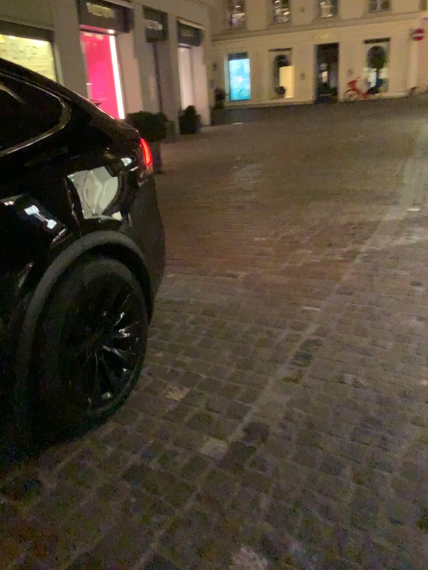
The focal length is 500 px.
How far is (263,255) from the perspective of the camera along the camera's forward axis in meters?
4.04

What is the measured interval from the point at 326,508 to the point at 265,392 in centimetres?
70

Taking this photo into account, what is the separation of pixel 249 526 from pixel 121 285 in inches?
42.3

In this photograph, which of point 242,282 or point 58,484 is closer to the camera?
point 58,484

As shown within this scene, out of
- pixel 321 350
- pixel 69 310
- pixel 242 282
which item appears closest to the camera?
pixel 69 310

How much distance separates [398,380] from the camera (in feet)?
7.58

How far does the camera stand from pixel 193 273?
3.79 m

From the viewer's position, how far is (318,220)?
486 centimetres

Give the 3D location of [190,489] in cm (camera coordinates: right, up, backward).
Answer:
(-8, -73, -178)

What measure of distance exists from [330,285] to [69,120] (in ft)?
6.65

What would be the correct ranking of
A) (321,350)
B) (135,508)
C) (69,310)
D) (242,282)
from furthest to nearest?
(242,282)
(321,350)
(69,310)
(135,508)

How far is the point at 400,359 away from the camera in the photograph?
2468mm

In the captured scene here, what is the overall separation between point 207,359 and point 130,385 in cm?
45

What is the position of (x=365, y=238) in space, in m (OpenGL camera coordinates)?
(1.31, 0.40, -4.27)

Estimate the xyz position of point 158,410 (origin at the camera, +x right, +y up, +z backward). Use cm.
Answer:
(-25, -57, -223)

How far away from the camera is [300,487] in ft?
5.76

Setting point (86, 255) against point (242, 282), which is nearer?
point (86, 255)

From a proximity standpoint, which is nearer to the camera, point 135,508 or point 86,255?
point 135,508

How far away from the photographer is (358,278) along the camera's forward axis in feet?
11.4

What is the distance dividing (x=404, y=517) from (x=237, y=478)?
573mm

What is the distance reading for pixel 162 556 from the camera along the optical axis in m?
1.54

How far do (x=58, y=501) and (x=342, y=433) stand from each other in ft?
3.64

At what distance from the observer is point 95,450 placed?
2.00 meters
